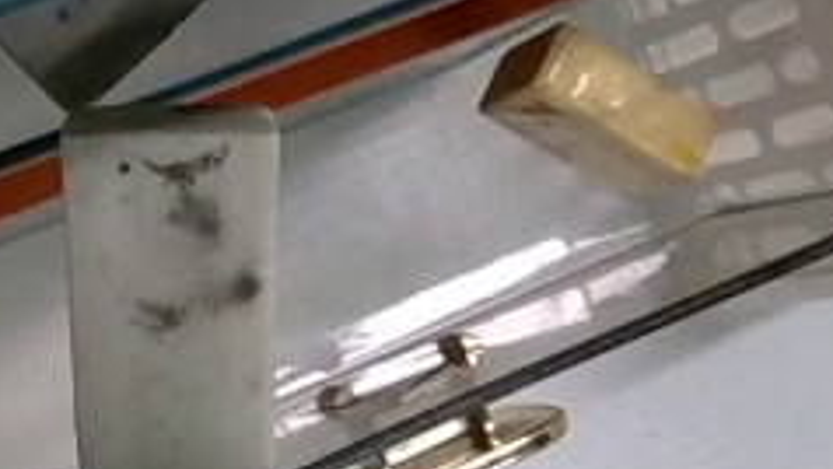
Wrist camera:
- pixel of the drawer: [638, 267]
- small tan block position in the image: [600, 99]
